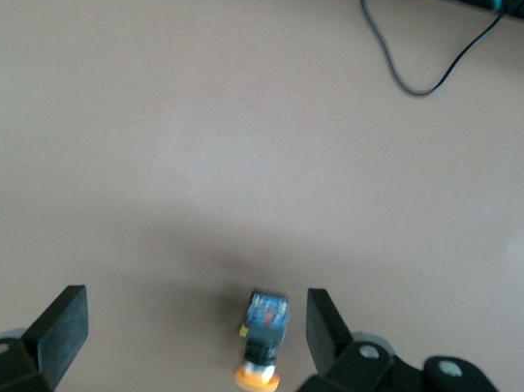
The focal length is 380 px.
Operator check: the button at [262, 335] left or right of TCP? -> right
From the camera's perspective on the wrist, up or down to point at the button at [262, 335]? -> down
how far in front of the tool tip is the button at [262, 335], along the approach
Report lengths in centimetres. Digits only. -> 15.3
